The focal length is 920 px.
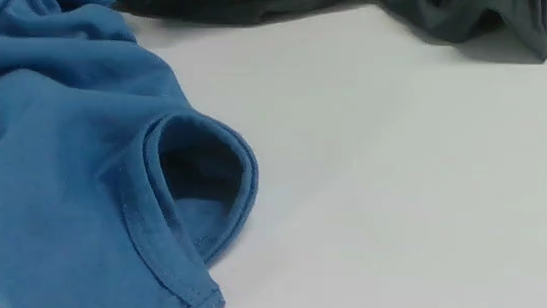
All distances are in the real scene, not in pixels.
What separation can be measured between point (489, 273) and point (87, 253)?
14.0 centimetres

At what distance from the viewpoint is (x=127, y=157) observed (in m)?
0.361

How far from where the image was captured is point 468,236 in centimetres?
34.8

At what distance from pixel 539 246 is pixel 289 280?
9.3 cm

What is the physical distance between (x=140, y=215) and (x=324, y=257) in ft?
0.226

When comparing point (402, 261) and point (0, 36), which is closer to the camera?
point (402, 261)

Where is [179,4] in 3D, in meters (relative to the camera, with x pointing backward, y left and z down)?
(-0.512, 0.050, -0.081)

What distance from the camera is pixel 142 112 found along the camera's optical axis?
36.8 cm

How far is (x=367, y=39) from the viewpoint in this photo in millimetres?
477

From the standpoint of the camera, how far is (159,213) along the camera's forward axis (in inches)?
13.70

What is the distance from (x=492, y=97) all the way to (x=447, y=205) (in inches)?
3.19

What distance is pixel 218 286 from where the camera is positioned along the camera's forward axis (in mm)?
336

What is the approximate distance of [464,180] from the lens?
0.375 metres

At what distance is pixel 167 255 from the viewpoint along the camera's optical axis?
0.340 meters

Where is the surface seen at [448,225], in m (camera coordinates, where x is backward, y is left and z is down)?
(-0.355, -0.067, 0.028)

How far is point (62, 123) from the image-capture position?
36.9 centimetres

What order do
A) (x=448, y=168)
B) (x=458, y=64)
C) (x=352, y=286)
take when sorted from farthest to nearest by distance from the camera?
1. (x=458, y=64)
2. (x=448, y=168)
3. (x=352, y=286)

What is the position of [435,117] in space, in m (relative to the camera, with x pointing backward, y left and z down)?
(-0.414, -0.073, -0.016)

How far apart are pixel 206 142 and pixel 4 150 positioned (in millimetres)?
72

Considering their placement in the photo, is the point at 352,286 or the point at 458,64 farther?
the point at 458,64

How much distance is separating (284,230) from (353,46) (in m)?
0.141

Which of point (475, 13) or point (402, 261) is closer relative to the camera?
point (402, 261)

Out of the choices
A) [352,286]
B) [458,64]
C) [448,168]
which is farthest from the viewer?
[458,64]
